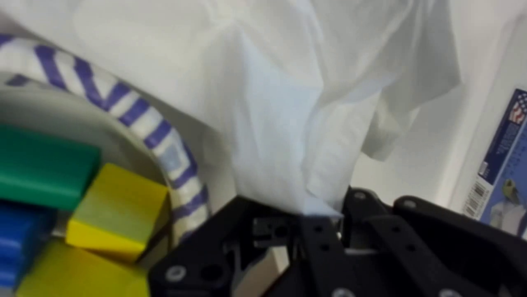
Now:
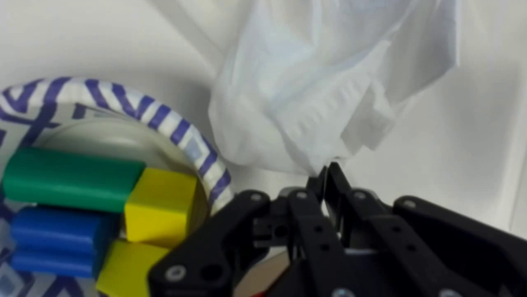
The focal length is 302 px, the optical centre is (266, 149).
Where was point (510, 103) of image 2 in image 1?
[459, 114]
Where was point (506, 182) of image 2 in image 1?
[443, 191]
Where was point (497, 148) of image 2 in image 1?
[440, 158]
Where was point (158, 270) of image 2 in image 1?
on the gripper
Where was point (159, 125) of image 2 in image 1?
moved
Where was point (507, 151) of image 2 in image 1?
[449, 161]
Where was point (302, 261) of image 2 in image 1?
on the gripper
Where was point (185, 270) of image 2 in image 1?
on the gripper
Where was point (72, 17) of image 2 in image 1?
out of view
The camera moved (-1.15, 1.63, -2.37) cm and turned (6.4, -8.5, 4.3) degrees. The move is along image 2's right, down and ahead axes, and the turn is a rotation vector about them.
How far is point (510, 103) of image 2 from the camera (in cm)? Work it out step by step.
Match in image 1: (459, 114)
Lens distortion: small
Without the rotation = (459, 114) rotated by (-6.4, 8.5, -4.3) degrees = (524, 128)
Disparity in y = 128 - 103 = 25 px
Pixels from centre = 128 - 149 = -21 px
Depth = (focal length × move down - pixels from centre × move ahead) / disparity = (302 × 1.63 - (-21) × (-2.37)) / 25 = (492.26 - 49.77) / 25 = 442.49 / 25 = 17.7 cm
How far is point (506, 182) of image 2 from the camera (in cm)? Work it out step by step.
Match in image 1: (443, 191)
Lens distortion: small
Without the rotation = (443, 191) rotated by (-6.4, 8.5, -4.3) degrees = (519, 216)
Disparity in y = 216 - 182 = 34 px
Pixels from centre = 216 - 149 = 67 px
Depth = (focal length × move down - pixels from centre × move ahead) / disparity = (302 × 1.63 - 67 × (-2.37)) / 34 = (492.26 - (-158.79)) / 34 = 651.05 / 34 = 19.1 cm
